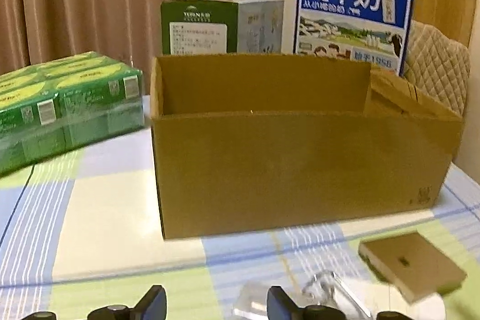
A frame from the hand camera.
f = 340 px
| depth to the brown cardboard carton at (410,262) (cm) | 27.8 |
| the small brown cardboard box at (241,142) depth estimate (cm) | 26.9 |
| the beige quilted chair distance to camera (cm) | 67.9 |
